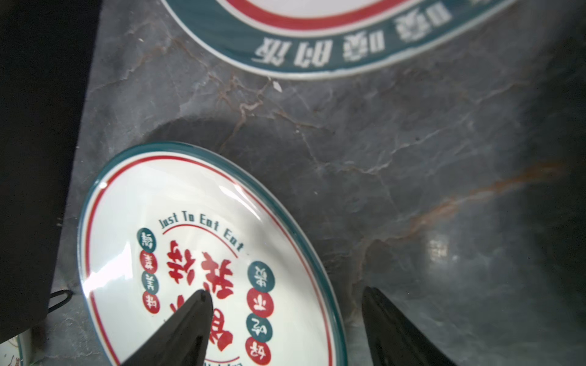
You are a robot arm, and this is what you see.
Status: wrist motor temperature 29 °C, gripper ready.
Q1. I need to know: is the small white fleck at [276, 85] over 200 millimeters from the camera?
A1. Nope.

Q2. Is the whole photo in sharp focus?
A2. No, the photo looks somewhat soft and blurry, including the dark gripper tips at the bottom.

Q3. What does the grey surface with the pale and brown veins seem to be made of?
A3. Marble or a marble-look material

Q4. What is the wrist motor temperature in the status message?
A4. 29 °C

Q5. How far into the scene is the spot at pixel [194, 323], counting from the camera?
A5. 78 millimeters.

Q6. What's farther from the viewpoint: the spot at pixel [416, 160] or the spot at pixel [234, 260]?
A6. The spot at pixel [234, 260].

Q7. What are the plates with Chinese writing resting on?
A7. A dark grey marbled surface

